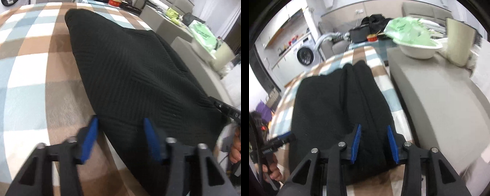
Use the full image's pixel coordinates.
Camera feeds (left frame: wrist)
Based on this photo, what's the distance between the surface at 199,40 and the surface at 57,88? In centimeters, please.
44cm

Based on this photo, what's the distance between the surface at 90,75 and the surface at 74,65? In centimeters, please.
7cm

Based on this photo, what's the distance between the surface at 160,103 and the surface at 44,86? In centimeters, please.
16cm

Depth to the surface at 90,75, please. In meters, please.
0.12m

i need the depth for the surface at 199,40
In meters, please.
0.29m

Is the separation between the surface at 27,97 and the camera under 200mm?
yes

